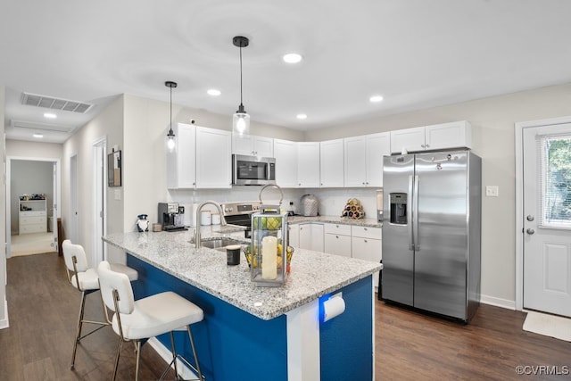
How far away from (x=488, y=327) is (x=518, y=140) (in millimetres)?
2030

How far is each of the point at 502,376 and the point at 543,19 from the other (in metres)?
2.45

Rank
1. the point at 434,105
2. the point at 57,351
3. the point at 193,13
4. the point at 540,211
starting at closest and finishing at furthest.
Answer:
the point at 193,13
the point at 57,351
the point at 540,211
the point at 434,105

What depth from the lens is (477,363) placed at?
241cm

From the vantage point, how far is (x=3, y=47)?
231 centimetres

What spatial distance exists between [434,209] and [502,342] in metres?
1.32

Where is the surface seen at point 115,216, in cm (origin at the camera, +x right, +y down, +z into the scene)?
(-202, 31, 367)

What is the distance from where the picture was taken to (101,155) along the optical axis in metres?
4.57

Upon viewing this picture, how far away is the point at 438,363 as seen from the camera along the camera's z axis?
95.3 inches

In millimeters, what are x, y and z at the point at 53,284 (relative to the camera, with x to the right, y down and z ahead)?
(-3345, 1353, 4457)

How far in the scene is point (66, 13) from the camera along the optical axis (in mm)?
1882

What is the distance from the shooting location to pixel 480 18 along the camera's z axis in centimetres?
195

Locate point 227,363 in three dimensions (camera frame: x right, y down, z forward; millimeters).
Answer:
(-346, 1025, 1827)

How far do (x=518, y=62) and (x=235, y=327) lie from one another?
3.06 m

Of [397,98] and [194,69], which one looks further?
[397,98]

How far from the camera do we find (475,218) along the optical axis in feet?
11.2

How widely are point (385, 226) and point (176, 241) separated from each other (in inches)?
92.2

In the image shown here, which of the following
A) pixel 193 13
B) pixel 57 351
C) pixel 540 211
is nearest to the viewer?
pixel 193 13

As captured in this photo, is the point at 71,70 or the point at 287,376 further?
the point at 71,70

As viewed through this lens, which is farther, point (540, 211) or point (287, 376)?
point (540, 211)

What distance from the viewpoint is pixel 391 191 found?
11.9 ft

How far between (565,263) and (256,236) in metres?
3.51

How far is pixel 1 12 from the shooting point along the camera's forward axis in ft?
6.03
